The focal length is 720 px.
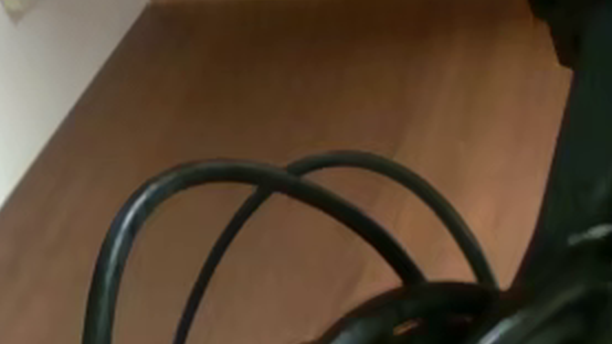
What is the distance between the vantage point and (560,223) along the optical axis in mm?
131

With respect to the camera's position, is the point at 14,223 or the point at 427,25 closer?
the point at 14,223

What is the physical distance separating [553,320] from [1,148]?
0.760 m

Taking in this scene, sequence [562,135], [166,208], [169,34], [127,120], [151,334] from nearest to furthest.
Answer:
1. [562,135]
2. [151,334]
3. [166,208]
4. [127,120]
5. [169,34]

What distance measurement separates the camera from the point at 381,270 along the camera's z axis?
1.972ft

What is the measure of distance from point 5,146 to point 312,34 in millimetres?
376

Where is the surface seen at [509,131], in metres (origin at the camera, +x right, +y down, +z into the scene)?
(0.191, -0.037, 0.689)

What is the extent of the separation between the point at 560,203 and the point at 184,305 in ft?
1.712

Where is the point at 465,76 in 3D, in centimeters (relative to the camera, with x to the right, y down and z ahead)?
(16.3, -9.7, 76.1)

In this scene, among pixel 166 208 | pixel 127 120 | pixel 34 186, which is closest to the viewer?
pixel 166 208

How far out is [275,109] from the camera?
0.794 m

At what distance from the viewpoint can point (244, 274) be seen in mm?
632

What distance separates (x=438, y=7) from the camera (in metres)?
0.862

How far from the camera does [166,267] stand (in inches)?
25.89

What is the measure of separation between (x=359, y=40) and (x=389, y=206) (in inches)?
10.63

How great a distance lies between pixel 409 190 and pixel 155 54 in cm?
43.1

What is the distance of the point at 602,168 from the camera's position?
0.129 meters

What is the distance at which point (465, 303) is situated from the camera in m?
0.118

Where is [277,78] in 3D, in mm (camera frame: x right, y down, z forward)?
(-33, -104, 834)

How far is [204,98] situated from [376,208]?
28.6cm

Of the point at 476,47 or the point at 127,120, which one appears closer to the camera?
the point at 476,47

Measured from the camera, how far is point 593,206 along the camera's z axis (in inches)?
5.05

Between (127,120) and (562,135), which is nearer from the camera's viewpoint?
(562,135)
